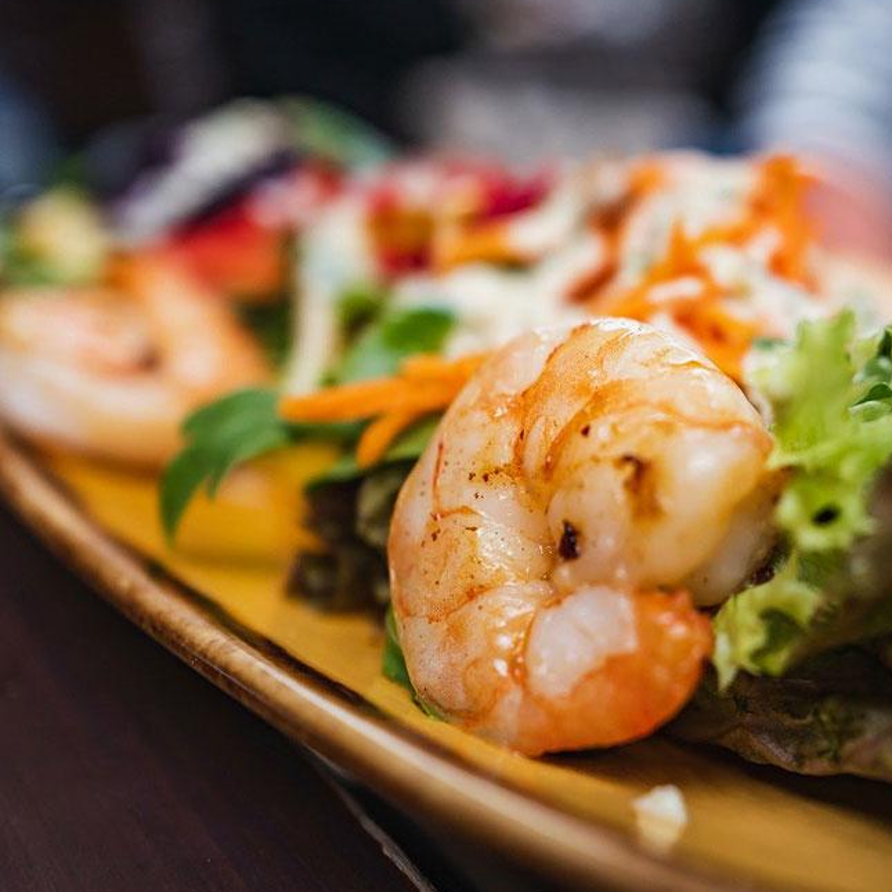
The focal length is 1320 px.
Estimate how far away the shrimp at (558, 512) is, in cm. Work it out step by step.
Opposite edges: (580, 323), (580, 751)
Actual size ≈ 4.6 cm
Size in pixels = 751 - 323 = 428 px
Depth = focal length · actual size / size in pixels = 1320 · 4.6 / 428 = 14.2 cm
